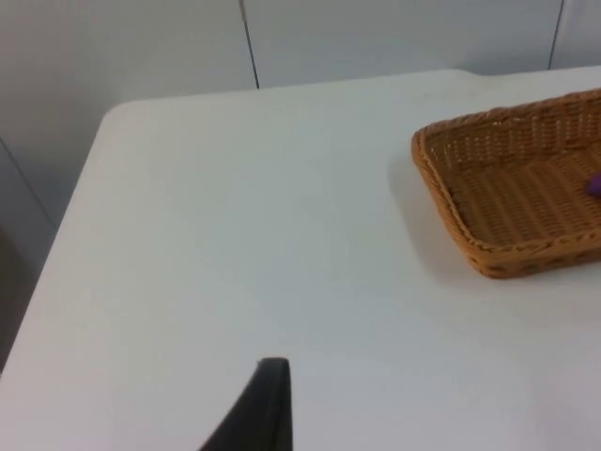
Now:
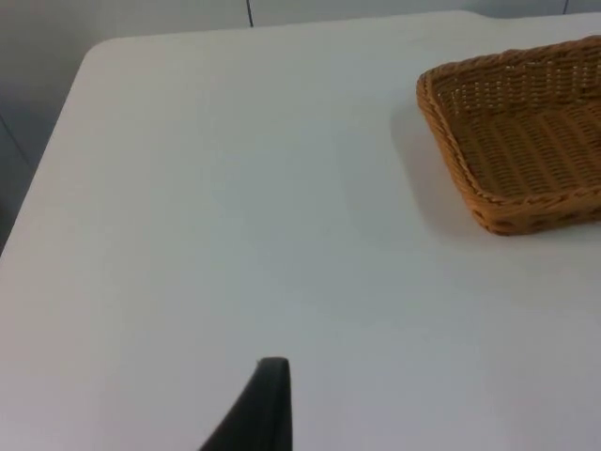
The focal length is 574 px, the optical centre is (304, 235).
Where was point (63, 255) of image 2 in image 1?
[85, 306]
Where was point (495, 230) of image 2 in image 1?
[489, 274]
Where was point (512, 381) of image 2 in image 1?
[508, 417]
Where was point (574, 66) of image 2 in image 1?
[557, 120]
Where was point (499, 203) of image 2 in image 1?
[489, 250]
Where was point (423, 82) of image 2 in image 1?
[417, 139]
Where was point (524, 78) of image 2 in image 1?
[511, 133]
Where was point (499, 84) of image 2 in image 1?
[488, 138]
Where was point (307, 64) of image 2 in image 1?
[309, 122]
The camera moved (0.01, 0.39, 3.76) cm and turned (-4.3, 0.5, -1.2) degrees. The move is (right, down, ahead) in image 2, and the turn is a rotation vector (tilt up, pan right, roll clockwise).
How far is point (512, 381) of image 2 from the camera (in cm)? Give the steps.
Same point in image 1: (508, 417)
Lens distortion: small
Corrected for the turn = (508, 417) rotated by (4.3, -0.5, 1.2) degrees = (495, 374)
Disparity in x = 495 - 512 = -17 px
Pixels from centre = 495 - 304 = 191 px
Depth = (focal length * move right - pixels from centre * move ahead) / disparity = (574 * 0.01 - 191 * 3.76) / (-17) = (5.74 - 718.16) / (-17) = -712.42 / (-17) = 41.9 cm
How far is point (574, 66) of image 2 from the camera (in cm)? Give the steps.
Same point in image 1: (557, 120)
Lens distortion: small
Corrected for the turn = (557, 120) rotated by (4.3, -0.5, 1.2) degrees = (558, 80)
Disparity in x = 558 - 574 = -16 px
Pixels from centre = 558 - 304 = 254 px
Depth = (focal length * move right - pixels from centre * move ahead) / disparity = (574 * 0.01 - 254 * 3.76) / (-16) = (5.74 - 955.04) / (-16) = -949.3 / (-16) = 59.3 cm
